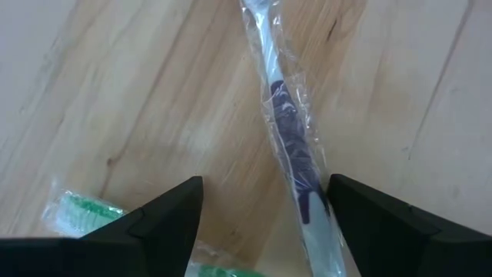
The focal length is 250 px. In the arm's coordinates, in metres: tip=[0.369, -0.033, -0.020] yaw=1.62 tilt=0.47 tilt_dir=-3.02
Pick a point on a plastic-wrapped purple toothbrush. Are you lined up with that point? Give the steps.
Plastic-wrapped purple toothbrush: pixel (291, 138)
Where the gripper would land: (270, 184)
Offset right in the picture ~ 0.008 m
Offset up in the picture ~ 0.019 m
Picture right, in the arm's axes = (cos(yaw), sin(yaw)) = (cos(1.62), sin(1.62)) = (-0.049, 0.999)
Picture up, in the arm's axes = (-sin(yaw), cos(yaw)) = (-0.999, -0.049)
Move = offset right * picture right + offset up * picture up = 0.008 * (-0.049, 0.999) + 0.019 * (-0.999, -0.049) = (-0.019, 0.007) m
Goal = tip + move = (0.369, -0.033) + (-0.019, 0.007) = (0.350, -0.026) m
Distance to move = sqrt((-0.019)**2 + 0.007**2) = 0.02025 m
Lined up (within 0.02 m)? 0.02025 >= 0.02, so no
